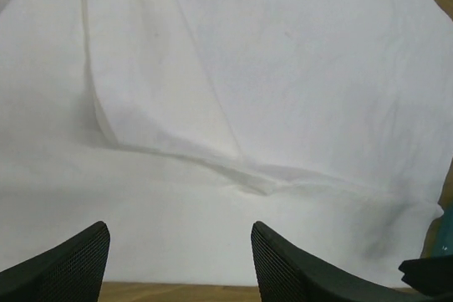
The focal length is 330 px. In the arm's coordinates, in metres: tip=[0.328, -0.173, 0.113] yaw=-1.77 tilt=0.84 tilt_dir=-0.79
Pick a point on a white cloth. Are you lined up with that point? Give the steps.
White cloth: at (23, 168)
Going straight down, the gripper lands at: (110, 192)
Gap right in the image ≈ -0.053 m
Gap up in the image ≈ 0.021 m
Image right, in the arm's axes = (cos(yaw), sin(yaw)) = (cos(-1.77), sin(-1.77)) = (-0.198, -0.980)
Image up, in the arm's axes = (-sin(yaw), cos(yaw)) = (0.980, -0.198)
Move = gap right × image right + gap up × image up = -0.053 × (-0.198, -0.980) + 0.021 × (0.980, -0.198) = (0.031, 0.048) m
Target = tip + move = (0.328, -0.173) + (0.031, 0.048) = (0.359, -0.125) m
Length of the move = √(0.031² + 0.048²) = 0.057 m
Lined up (within 0.02 m)? 0.057 ≥ 0.02, so no
